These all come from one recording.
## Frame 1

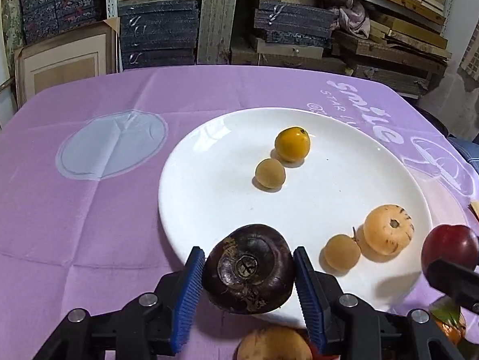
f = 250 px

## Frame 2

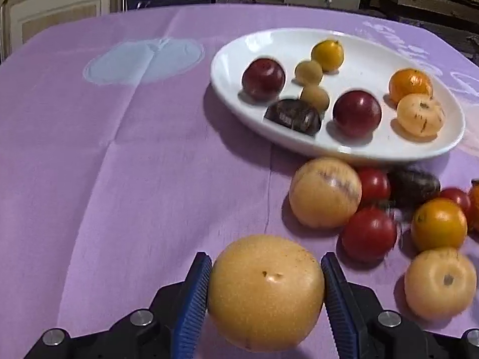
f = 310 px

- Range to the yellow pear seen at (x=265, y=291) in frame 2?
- I'd estimate 0.094 meters.
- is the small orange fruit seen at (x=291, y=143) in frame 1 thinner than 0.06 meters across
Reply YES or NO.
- YES
